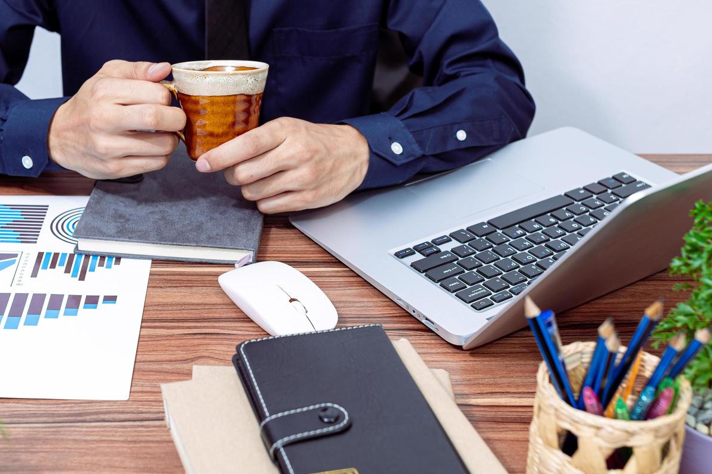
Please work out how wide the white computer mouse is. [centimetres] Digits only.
4.8
